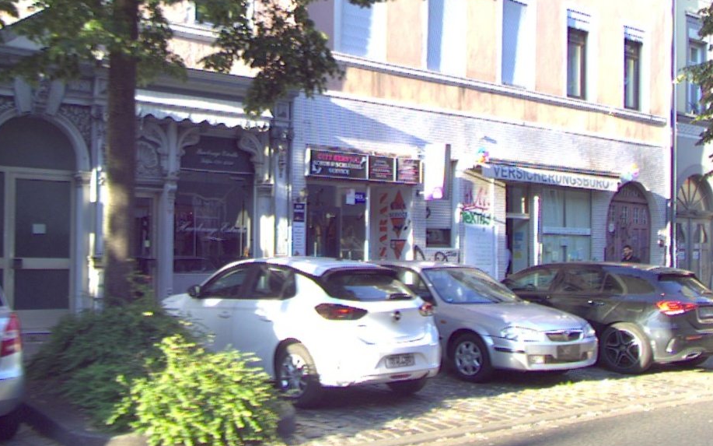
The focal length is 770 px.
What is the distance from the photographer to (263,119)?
14259mm

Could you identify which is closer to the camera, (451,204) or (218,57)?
(218,57)

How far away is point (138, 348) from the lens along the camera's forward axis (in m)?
6.49

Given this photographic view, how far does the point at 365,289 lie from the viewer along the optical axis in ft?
25.4

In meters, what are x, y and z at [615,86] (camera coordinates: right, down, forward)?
(6.73, -3.49, 21.98)

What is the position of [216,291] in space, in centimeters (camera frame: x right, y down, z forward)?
(-163, 76, 875)

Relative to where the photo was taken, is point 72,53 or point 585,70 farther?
point 585,70

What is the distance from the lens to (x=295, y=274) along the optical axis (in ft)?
25.8

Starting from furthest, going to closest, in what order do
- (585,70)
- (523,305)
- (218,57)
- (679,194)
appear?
(679,194)
(585,70)
(523,305)
(218,57)

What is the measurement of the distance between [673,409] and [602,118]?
14.6 meters

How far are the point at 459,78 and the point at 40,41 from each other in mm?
12467

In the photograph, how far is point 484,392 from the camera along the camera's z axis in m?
8.54

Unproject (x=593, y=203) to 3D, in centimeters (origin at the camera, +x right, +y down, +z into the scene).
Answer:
(599, -47, 2118)

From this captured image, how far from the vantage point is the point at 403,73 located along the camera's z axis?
16.8 meters

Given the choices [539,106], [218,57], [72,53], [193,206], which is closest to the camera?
[72,53]

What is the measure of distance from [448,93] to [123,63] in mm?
11471

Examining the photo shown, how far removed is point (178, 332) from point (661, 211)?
1923cm

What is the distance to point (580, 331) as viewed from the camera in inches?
383

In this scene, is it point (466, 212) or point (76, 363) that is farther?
point (466, 212)

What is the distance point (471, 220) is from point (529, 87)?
371cm

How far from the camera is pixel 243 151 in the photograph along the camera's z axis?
14456 millimetres

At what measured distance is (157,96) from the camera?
12.7m

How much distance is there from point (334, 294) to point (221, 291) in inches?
69.4
